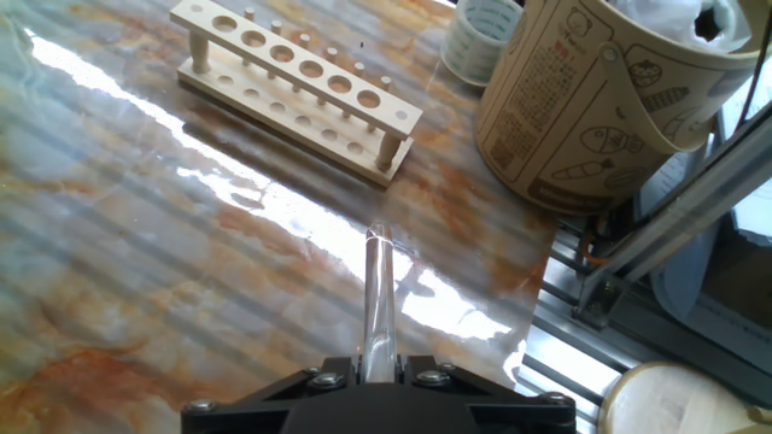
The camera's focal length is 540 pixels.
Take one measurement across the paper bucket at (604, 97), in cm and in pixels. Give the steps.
Real size: about 21.8 cm
Edges: (480, 107), (720, 107)
Apparent size = 720 - 480 = 240 px
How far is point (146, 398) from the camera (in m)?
0.385
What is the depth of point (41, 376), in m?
0.376
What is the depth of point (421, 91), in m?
0.624
